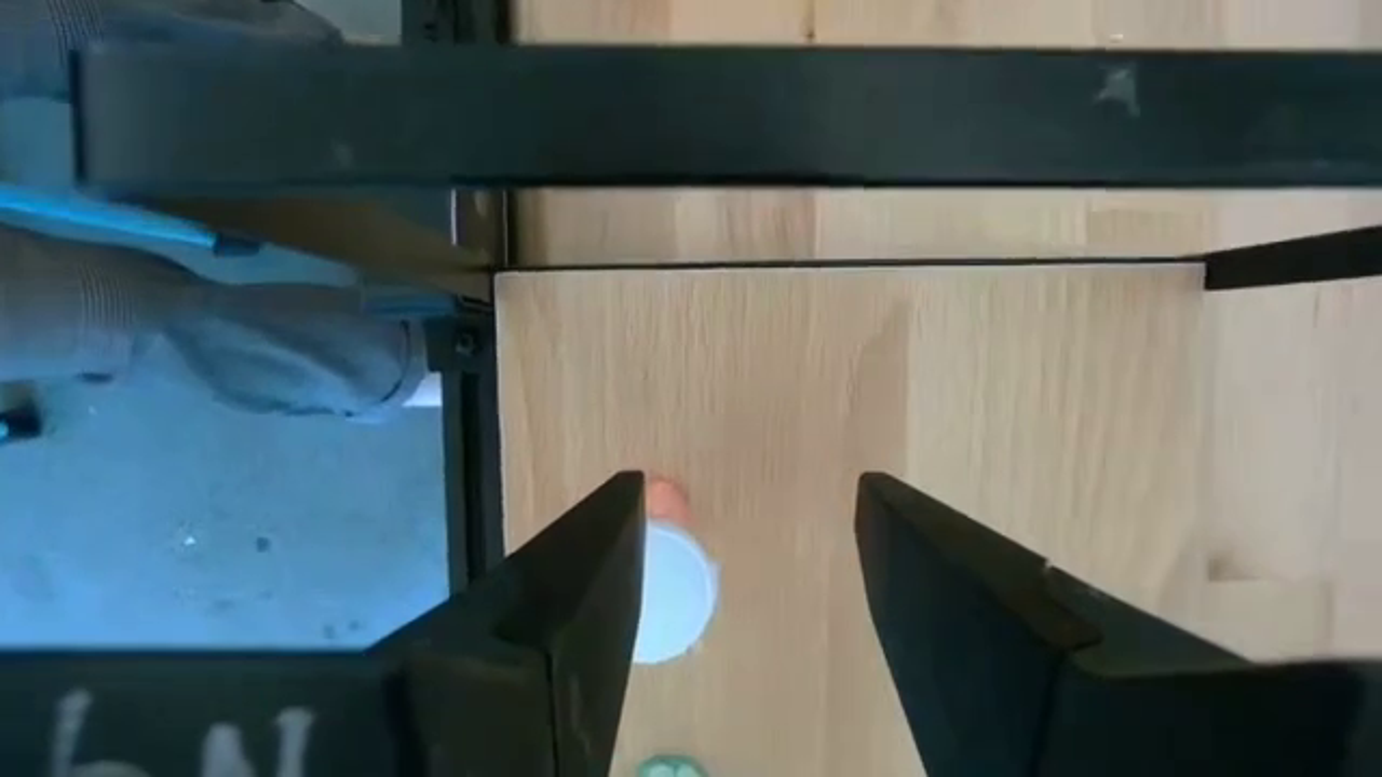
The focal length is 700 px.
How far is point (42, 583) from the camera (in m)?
0.98
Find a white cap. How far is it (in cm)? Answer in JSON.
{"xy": [679, 568], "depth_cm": 12.8}
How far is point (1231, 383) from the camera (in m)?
0.24
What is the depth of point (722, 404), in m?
0.19
